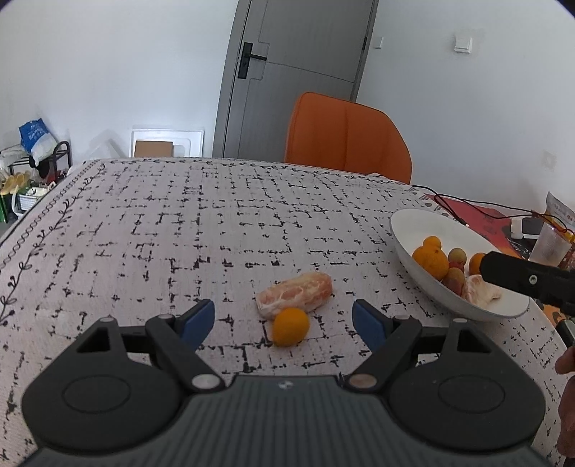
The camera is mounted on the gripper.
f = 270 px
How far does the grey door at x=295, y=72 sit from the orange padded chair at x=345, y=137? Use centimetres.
96.5 cm.
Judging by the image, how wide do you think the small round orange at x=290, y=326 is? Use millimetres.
25 mm.
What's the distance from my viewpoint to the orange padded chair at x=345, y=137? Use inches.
31.3 in.
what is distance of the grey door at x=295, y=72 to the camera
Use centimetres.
143.0 cm.
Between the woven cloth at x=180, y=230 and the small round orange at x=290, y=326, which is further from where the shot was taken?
The woven cloth.
